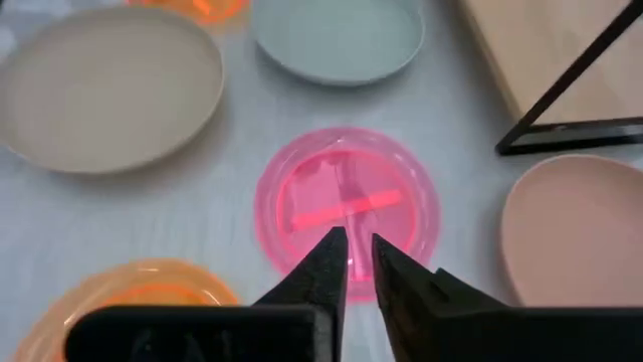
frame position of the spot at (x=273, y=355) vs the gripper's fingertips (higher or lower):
lower
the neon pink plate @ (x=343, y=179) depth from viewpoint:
290 millimeters
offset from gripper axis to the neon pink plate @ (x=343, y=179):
right 7 millimeters, down 43 millimeters
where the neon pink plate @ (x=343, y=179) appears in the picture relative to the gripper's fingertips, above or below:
above
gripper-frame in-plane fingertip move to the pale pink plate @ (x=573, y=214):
right 214 millimeters, down 73 millimeters
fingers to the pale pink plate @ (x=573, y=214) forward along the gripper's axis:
166 millimeters
